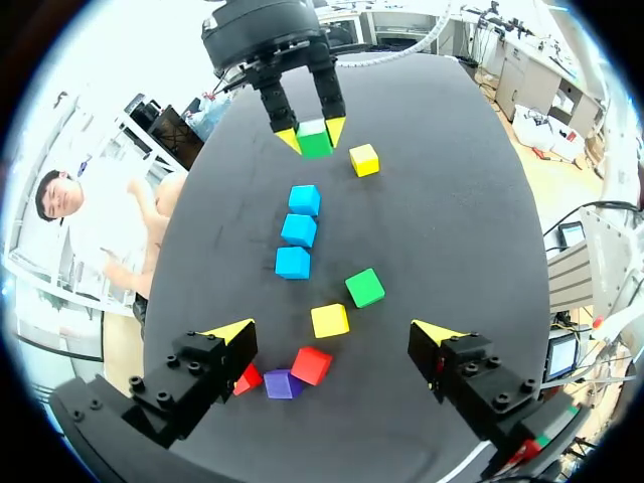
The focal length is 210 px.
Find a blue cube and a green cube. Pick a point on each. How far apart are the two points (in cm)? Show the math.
Blue cube: at (305, 196), depth ≈ 25.5 cm
Green cube: at (365, 289), depth ≈ 20.0 cm
Gap in the image plane ≈ 12.1 cm
Depth gap = 25.5 - 20.0 = 5.5 cm
Distance = √(gap in the image plane² + depth gap²) = √(12.1² + 5.5²) = 13.3 cm
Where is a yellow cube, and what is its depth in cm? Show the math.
Location: (329, 319)
Edge pixels: (313, 323), (346, 317)
Apparent span = √((346 - 313)² + (323 - 317)²) = 34 px
Physical span ≈ 3.3 cm
Depth = focal length × physical span / apparent span = 210 × 3.3 / 34 = 20.4 cm
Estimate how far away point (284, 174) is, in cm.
31.5
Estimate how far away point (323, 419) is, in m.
0.183
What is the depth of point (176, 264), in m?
0.311
